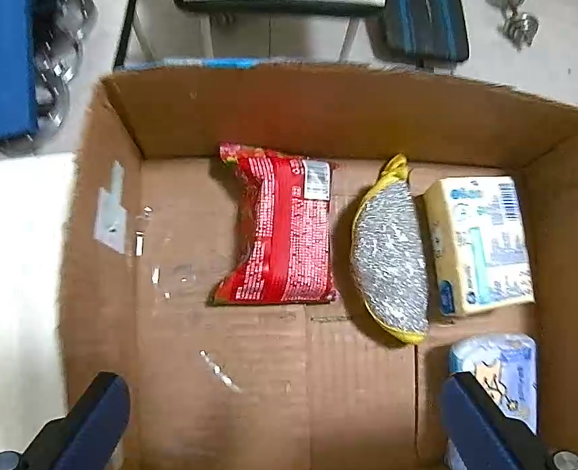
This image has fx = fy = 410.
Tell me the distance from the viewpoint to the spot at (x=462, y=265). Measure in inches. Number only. 10.4
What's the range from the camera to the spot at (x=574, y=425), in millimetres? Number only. 236
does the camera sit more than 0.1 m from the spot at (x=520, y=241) yes
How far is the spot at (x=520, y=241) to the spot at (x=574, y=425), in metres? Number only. 0.151
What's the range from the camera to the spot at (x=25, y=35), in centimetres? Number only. 51.4
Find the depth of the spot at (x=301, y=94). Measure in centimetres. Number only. 23.3
